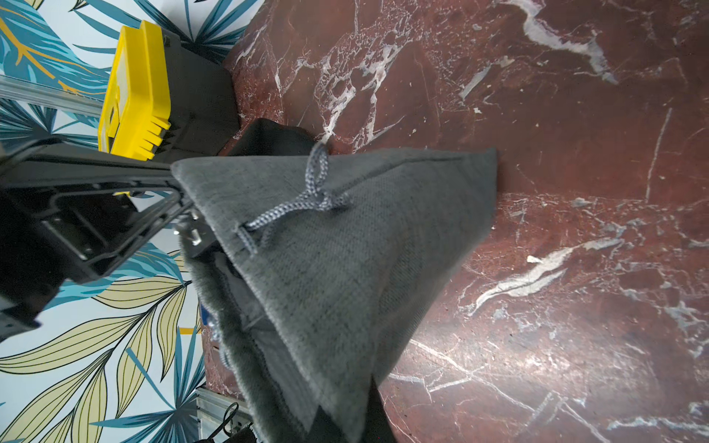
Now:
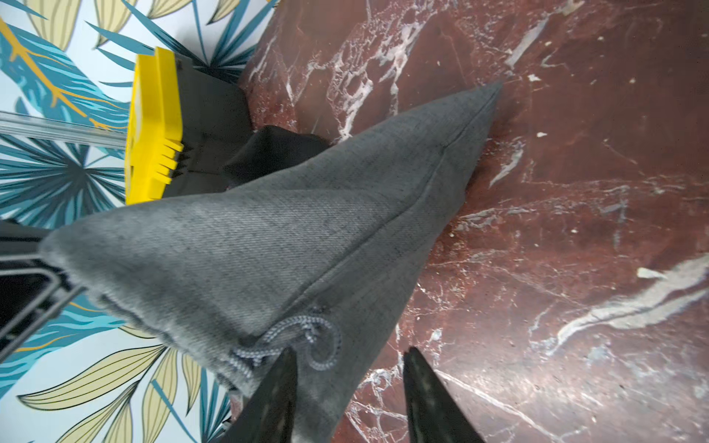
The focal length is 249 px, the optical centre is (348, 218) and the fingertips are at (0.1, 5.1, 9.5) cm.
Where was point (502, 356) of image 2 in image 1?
[439, 317]
